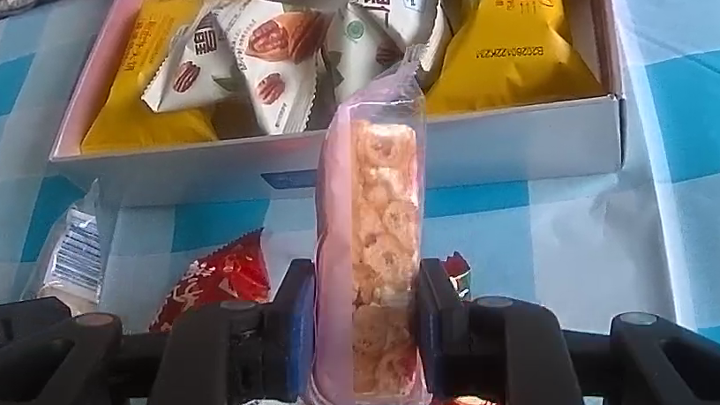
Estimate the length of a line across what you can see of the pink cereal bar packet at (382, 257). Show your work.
True size ≈ 2.2 cm
Opposite edges: (314, 258), (421, 257)
Size in the image = √((421 - 314)² + (258 - 257)²) = 107 px
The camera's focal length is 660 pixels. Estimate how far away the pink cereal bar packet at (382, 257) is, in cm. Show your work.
Depth = focal length × true size / size in the image = 660 × 2.2 / 107 = 13.6 cm
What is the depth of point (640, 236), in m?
0.218
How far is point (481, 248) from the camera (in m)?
0.239
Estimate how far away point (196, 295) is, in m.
0.236
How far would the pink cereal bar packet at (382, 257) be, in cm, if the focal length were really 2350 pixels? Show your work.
Depth = focal length × true size / size in the image = 2350 × 2.2 / 107 = 48.3 cm
